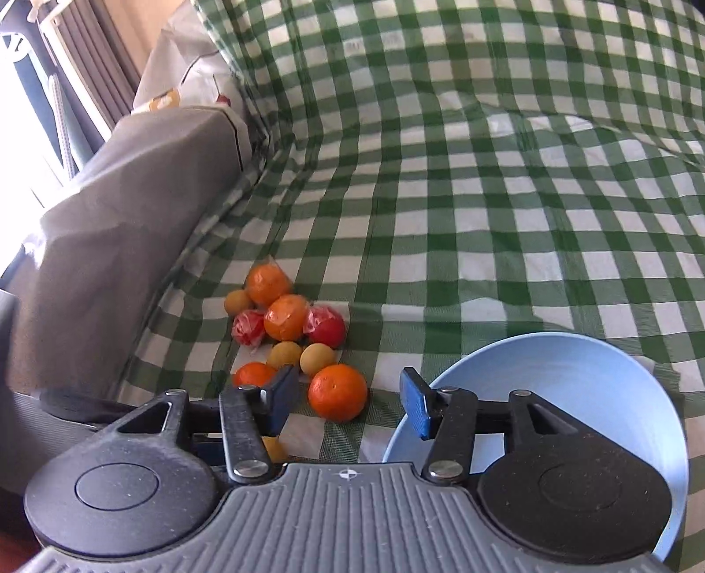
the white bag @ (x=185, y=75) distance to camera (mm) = 472
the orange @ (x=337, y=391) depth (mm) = 205
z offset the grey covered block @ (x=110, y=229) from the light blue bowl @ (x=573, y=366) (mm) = 84
